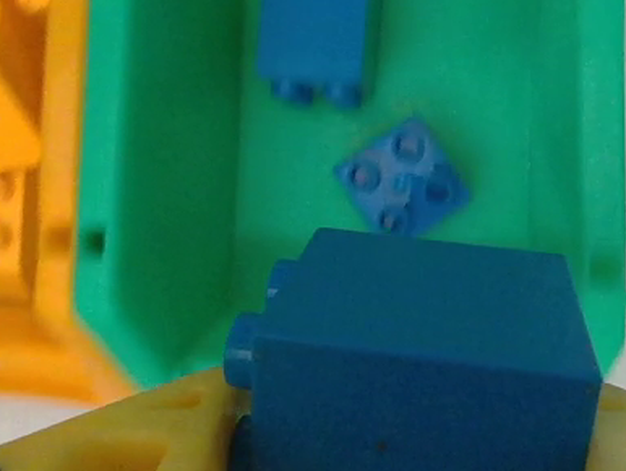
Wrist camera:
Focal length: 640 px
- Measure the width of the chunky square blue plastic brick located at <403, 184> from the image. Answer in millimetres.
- roughly 30 millimetres
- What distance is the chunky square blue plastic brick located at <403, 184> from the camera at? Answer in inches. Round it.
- roughly 8 inches
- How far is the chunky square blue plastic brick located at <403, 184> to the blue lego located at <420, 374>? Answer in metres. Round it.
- roughly 0.12 metres
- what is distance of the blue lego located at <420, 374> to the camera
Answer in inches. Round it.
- roughly 3 inches
